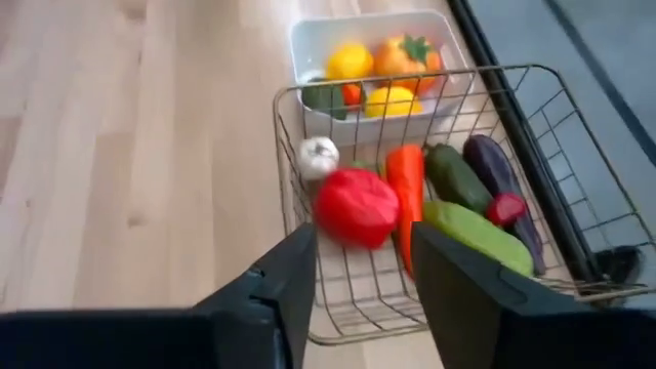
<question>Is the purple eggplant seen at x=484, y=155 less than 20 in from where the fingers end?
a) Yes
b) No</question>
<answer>a) Yes</answer>
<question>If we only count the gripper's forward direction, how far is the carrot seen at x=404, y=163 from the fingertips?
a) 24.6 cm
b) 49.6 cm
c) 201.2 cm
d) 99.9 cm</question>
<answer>a) 24.6 cm</answer>
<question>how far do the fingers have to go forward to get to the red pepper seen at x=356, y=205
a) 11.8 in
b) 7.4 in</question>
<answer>b) 7.4 in</answer>
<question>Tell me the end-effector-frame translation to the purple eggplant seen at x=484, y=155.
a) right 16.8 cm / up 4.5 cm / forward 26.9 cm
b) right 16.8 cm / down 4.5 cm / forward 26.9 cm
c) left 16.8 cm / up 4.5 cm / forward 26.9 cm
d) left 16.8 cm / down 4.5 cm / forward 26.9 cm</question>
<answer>b) right 16.8 cm / down 4.5 cm / forward 26.9 cm</answer>
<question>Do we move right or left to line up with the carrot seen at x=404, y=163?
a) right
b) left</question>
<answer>a) right</answer>
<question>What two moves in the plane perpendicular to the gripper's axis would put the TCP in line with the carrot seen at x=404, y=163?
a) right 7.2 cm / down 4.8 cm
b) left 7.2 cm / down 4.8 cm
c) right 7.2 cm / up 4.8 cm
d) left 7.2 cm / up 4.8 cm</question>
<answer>a) right 7.2 cm / down 4.8 cm</answer>
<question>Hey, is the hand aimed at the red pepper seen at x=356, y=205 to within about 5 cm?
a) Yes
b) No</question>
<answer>b) No</answer>
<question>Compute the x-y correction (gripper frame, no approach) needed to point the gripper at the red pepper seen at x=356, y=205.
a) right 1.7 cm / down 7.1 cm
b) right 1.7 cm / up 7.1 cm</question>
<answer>a) right 1.7 cm / down 7.1 cm</answer>
